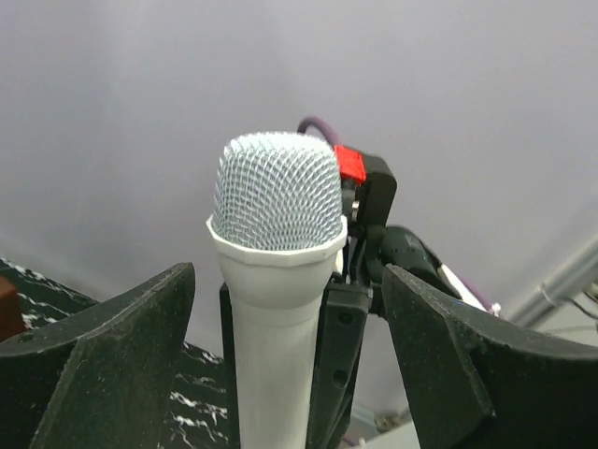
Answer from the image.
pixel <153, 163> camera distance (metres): 0.61
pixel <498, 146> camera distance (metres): 0.54
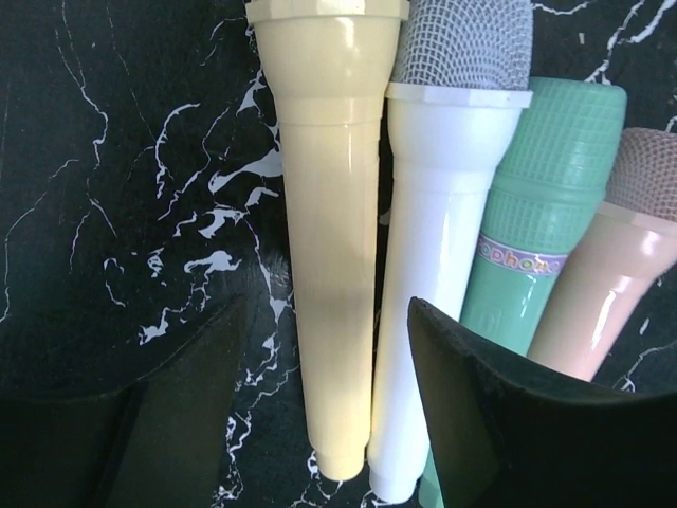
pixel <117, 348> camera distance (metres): 0.19
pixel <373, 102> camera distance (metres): 0.13
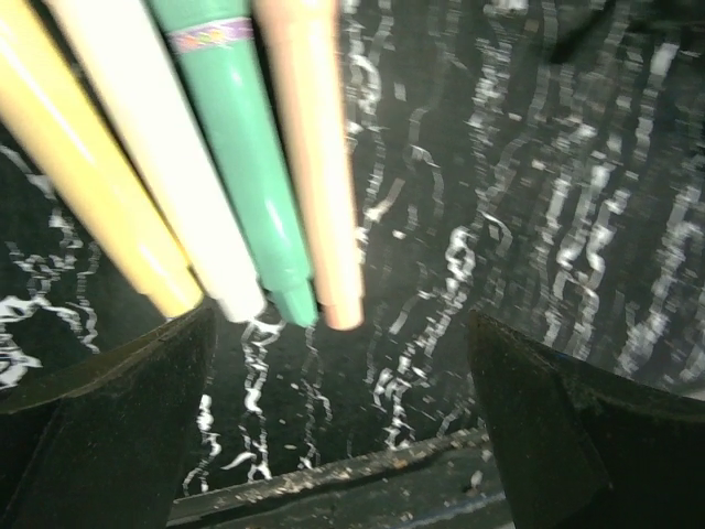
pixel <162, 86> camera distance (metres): 0.19
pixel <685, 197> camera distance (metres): 0.45
